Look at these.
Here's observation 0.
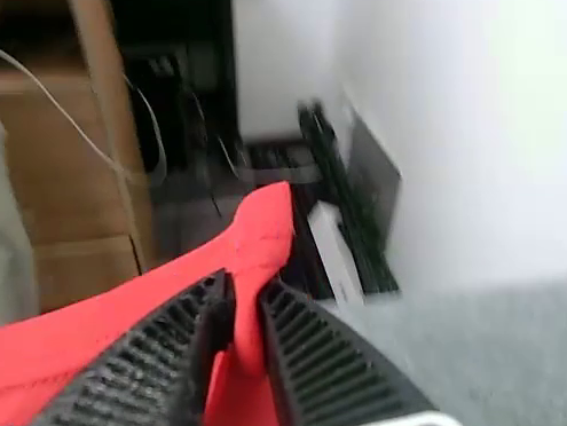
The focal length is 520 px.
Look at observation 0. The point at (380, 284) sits 43.2 inches from the camera.
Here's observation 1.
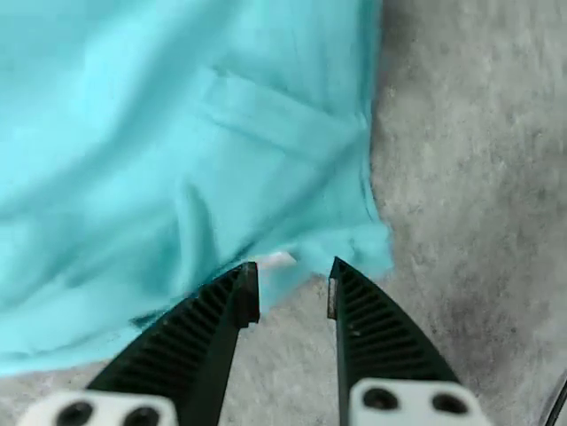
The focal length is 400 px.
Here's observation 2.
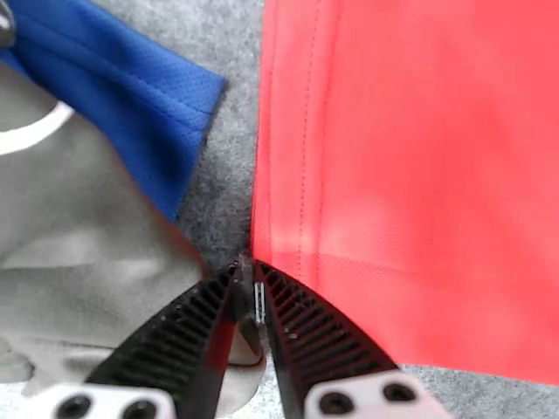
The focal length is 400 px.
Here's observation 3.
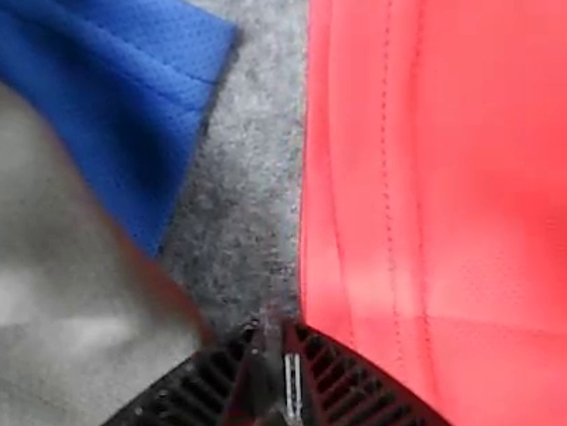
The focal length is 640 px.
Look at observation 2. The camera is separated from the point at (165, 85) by 4.7 inches.
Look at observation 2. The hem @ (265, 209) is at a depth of 5.5 inches.
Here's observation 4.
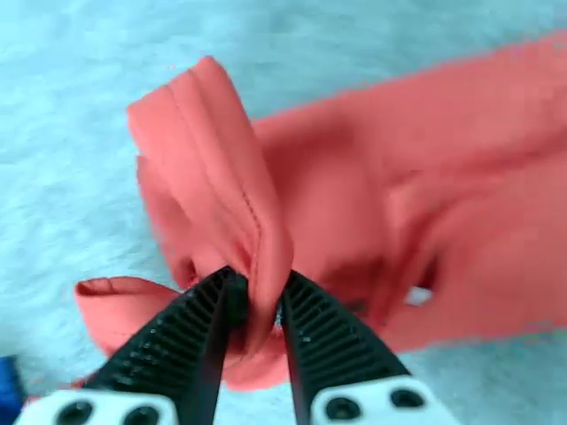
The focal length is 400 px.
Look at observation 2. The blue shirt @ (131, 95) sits 4.8 inches from the camera.
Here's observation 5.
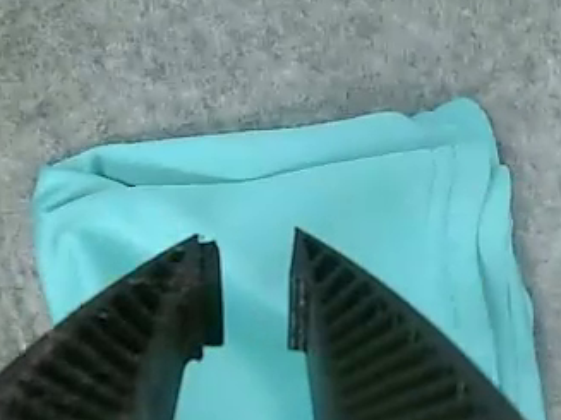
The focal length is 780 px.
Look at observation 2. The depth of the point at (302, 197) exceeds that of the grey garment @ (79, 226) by 2.0 inches.
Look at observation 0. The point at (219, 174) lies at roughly 59.4 inches from the camera.
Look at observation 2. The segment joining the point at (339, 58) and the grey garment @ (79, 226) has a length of 3.5 inches.
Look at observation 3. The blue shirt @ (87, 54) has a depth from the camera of 4.8 inches.
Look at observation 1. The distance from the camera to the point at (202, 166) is 7.2 inches.
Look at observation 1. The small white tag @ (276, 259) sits 7.6 inches from the camera.
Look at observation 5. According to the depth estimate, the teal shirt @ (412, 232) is 11.2 inches from the camera.
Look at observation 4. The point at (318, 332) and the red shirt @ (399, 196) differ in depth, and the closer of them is the point at (318, 332).
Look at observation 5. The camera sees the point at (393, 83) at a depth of 11.6 inches.
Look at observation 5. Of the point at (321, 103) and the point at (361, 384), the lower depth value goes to the point at (361, 384).
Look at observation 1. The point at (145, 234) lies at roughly 7.3 inches from the camera.
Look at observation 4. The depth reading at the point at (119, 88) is 7.1 inches.
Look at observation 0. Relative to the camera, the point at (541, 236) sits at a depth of 26.9 inches.
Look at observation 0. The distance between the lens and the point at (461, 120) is 31.5 inches.
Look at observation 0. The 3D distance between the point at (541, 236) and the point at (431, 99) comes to 11.9 inches.
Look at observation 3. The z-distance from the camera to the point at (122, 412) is 3.9 inches.
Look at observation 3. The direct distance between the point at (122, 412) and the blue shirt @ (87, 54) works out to 2.6 inches.
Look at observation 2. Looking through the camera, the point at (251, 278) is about 4.8 inches away.
